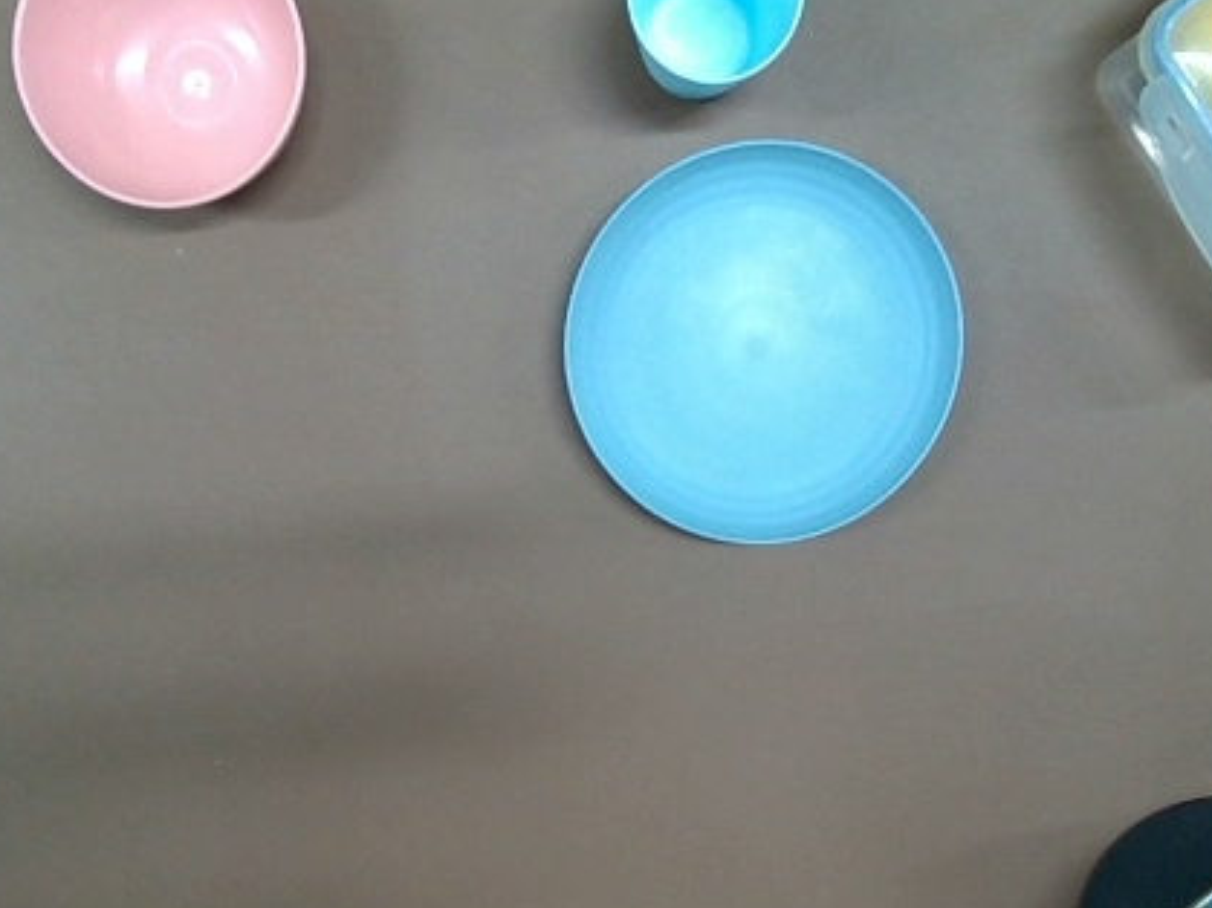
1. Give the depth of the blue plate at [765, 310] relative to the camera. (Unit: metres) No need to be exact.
0.58m.
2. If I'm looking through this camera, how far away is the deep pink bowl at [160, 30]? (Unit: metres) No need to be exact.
0.55m.
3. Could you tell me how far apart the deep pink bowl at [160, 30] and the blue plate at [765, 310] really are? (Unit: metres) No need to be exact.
0.33m.
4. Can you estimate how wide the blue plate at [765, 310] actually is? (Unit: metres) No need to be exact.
0.20m.
